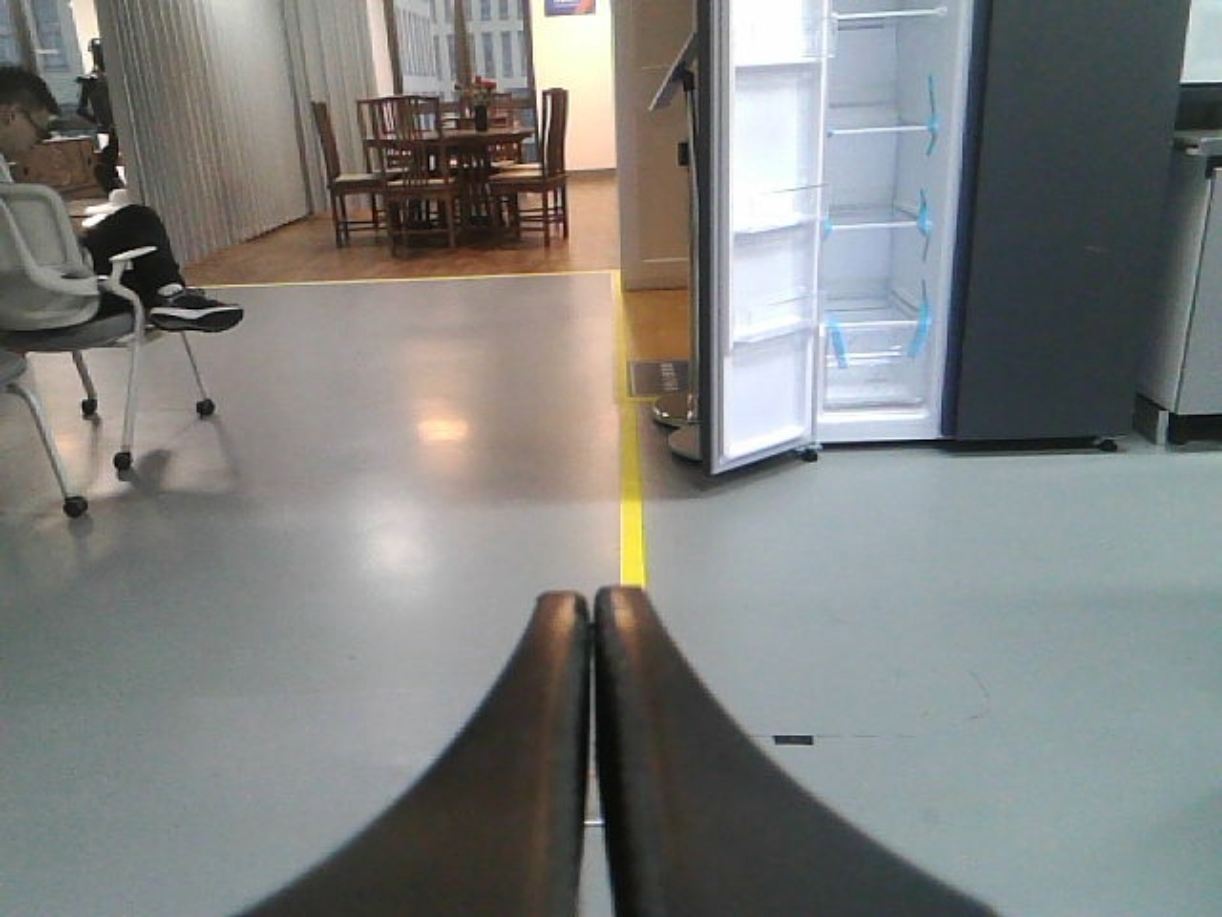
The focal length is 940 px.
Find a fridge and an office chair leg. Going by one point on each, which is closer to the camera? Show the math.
Fridge: pixel (892, 291), depth ≈ 293.2 cm
Office chair leg: pixel (86, 409), depth ≈ 346.1 cm
Depths: 293.2 < 346.1
Answer: fridge
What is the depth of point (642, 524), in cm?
229.3
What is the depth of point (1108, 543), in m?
2.070
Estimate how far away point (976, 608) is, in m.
1.854
